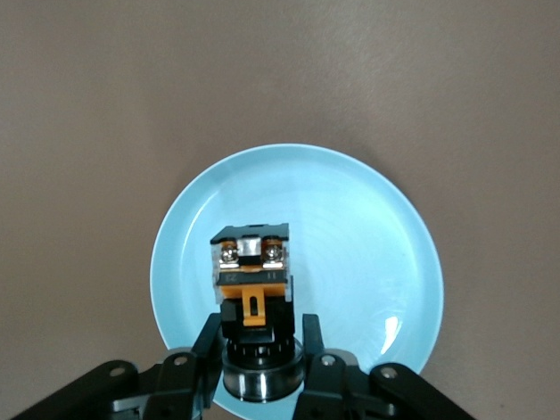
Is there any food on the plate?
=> No, none is visible
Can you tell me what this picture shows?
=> A black gripper is at the bottom of the view, with a black and orange electrical-looking part with metal screws between its jaws, above a light blue plate on a brownish surface.
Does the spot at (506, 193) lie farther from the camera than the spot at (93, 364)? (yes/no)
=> No.
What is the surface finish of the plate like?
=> Smooth and glossy
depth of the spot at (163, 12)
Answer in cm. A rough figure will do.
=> Around 23 cm.
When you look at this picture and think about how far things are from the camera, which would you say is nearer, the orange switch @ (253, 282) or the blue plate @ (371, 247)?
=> The orange switch.
